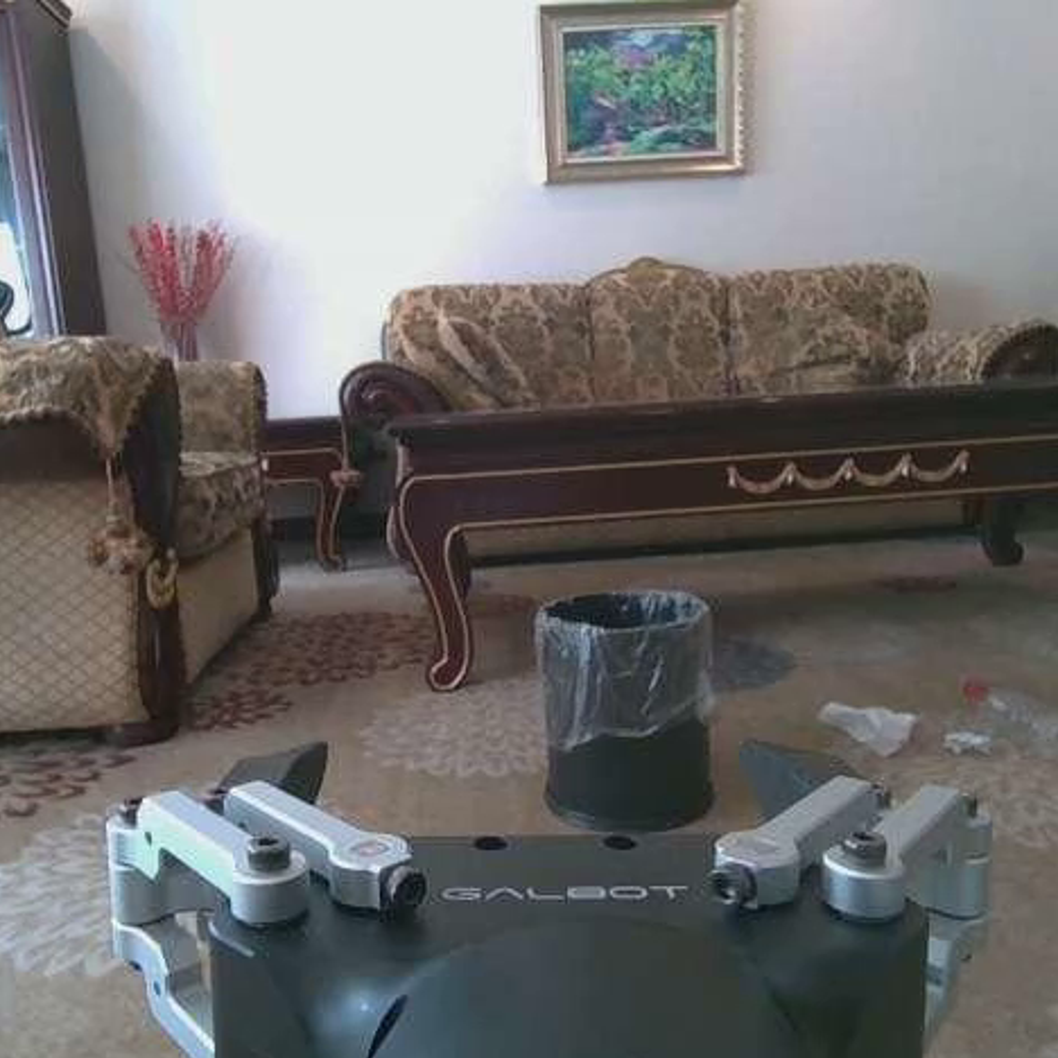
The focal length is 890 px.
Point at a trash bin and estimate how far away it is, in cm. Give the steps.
Pixel: (625, 656)
Endpoints: (546, 713), (709, 711)
Apparent size = sqrt((709 - 546)^2 + (713 - 711)^2) = 163 px
Real size: about 20.1 cm
Depth = focal length * real size / apparent size = 890 * 20.1 / 163 = 109.7 cm
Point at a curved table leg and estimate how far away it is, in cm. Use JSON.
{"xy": [1000, 554], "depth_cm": 242.0}
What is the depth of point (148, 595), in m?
1.459
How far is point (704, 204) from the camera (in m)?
3.546
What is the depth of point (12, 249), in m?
3.138
